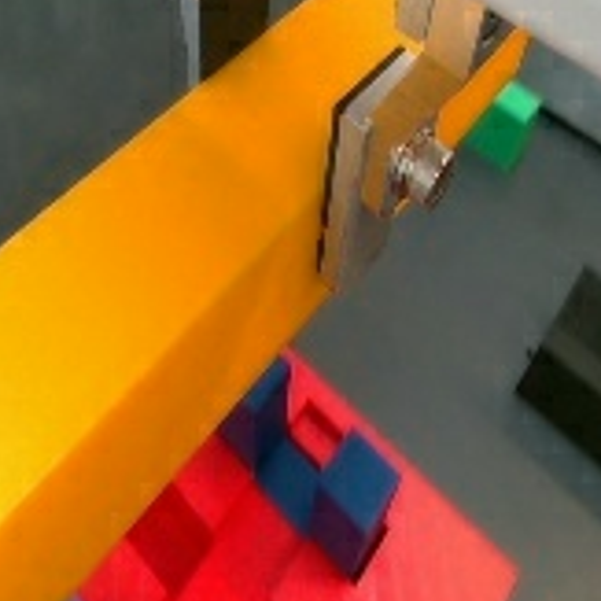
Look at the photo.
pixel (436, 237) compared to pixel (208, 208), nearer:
pixel (208, 208)
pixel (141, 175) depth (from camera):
134 mm
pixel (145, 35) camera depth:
458 mm
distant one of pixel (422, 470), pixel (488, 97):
pixel (422, 470)
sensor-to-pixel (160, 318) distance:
118 mm
